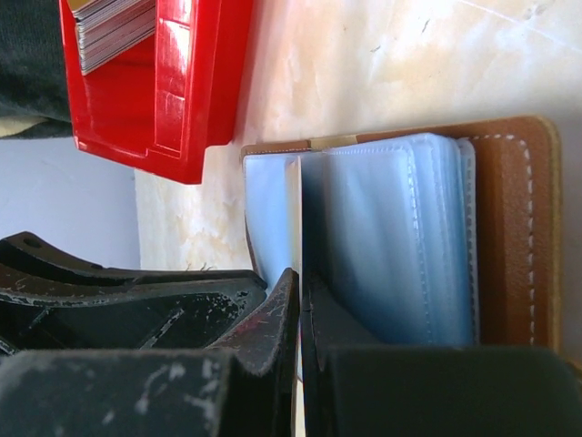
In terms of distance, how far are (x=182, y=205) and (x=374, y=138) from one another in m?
0.275

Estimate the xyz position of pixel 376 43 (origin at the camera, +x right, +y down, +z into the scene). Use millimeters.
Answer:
(25, -51, 114)

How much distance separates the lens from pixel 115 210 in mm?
693

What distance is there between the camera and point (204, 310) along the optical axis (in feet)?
0.570

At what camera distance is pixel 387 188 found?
0.090 metres

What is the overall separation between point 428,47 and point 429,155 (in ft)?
0.117

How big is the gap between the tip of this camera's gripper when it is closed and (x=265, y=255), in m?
0.029

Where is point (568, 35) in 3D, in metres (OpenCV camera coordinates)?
(0.051, -0.034, 0.068)

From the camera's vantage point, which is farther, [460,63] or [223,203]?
[223,203]

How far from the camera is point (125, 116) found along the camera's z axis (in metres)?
0.229

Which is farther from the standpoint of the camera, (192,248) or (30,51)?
(30,51)

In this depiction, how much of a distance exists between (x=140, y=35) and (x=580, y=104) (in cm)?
25.4

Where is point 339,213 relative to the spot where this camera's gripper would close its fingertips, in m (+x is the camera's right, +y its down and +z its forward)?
(0.008, -0.023, -0.037)

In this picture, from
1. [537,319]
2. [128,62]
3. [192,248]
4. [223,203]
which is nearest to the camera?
[537,319]

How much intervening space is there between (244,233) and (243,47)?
98 mm

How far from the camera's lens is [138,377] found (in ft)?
0.107

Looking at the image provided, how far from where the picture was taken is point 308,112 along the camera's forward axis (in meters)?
0.152

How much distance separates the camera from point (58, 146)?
0.626 m

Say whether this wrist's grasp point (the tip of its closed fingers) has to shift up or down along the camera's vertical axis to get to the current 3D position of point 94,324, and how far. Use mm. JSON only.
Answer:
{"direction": "down", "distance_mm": 22}

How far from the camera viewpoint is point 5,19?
0.355 meters

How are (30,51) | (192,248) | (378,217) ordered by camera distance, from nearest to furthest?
(378,217) < (192,248) < (30,51)

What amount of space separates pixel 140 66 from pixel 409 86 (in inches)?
9.60

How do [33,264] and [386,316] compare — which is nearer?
[386,316]

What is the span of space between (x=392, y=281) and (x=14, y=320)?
0.149 m

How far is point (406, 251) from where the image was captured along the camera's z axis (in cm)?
8.8

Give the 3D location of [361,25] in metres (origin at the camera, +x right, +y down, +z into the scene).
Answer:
(0.022, -0.059, 0.120)

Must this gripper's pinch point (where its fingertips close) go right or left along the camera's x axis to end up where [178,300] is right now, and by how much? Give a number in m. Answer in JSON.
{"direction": "left", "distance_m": 0.053}
